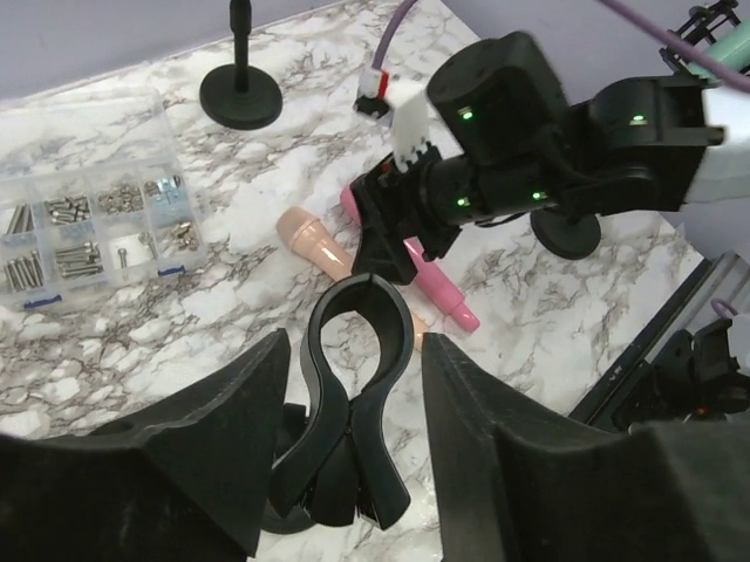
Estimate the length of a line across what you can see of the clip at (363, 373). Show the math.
Physical size ≈ 9.8 cm
Opposite edges: (333, 525), (382, 278)
Apparent size = sqrt((382 - 333)^2 + (525 - 278)^2) = 252 px
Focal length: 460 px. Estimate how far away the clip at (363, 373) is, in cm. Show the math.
Depth = focal length * physical size / apparent size = 460 * 9.8 / 252 = 17.9 cm
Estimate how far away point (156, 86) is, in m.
0.608
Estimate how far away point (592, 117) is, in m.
0.298
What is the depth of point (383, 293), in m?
0.200
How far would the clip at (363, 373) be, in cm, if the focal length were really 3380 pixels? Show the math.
Depth = focal length * physical size / apparent size = 3380 * 9.8 / 252 = 131.4 cm
